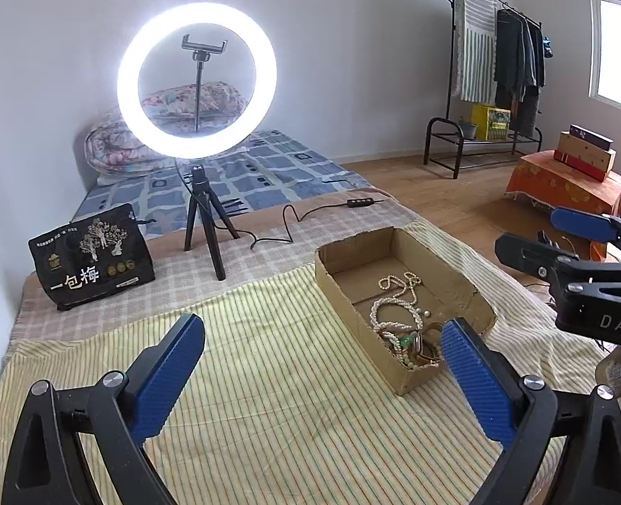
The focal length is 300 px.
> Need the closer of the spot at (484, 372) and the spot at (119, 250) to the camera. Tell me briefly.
The spot at (484, 372), it seems.
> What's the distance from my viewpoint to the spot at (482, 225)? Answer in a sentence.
It's roughly 129 cm from the lens.
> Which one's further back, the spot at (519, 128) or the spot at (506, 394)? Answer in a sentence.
That would be the spot at (519, 128).
